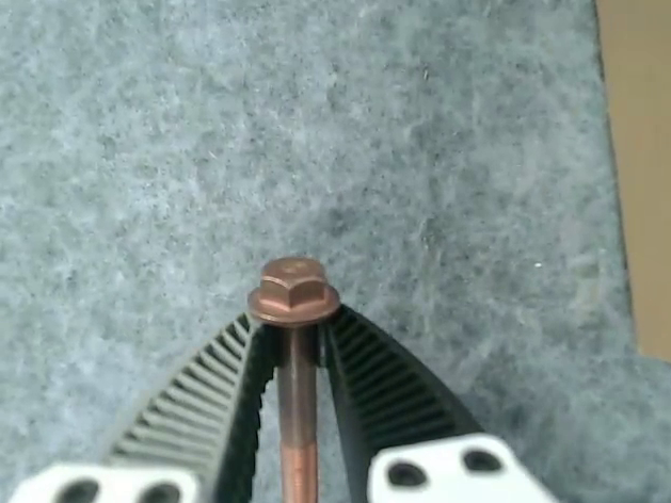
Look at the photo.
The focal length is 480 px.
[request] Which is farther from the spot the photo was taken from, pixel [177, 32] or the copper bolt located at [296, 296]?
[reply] Pixel [177, 32].
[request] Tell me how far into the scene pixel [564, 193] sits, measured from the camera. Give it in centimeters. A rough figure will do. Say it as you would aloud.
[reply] Fifteen centimetres.
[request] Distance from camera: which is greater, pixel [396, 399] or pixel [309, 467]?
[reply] Pixel [309, 467].
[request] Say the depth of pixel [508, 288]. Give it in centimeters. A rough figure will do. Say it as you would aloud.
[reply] Fifteen centimetres.
